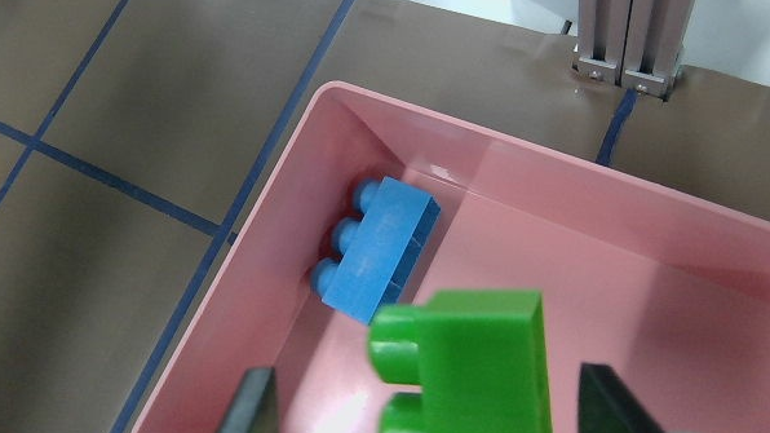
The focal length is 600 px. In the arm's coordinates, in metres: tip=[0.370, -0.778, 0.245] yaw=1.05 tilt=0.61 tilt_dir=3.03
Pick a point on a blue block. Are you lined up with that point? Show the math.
Blue block: pixel (380, 246)
Where the gripper would land if lowered vertically: (425, 388)
Error right in the picture ≈ -0.069 m
Error up in the picture ≈ 0.108 m
Picture right, in the arm's axes = (cos(yaw), sin(yaw)) = (cos(1.05), sin(1.05)) = (0.498, 0.867)
Picture up, in the arm's axes = (-sin(yaw), cos(yaw)) = (-0.867, 0.498)
Move = error right × picture right + error up × picture up = -0.069 × (0.498, 0.867) + 0.108 × (-0.867, 0.498) = (-0.128, -0.006) m
Goal = tip + move = (0.370, -0.778) + (-0.128, -0.006) = (0.242, -0.784) m
Distance to move = √((-0.128)² + (-0.006)²) = 0.128 m
Lined up (within 0.02 m)? 0.128 ≥ 0.02, so no
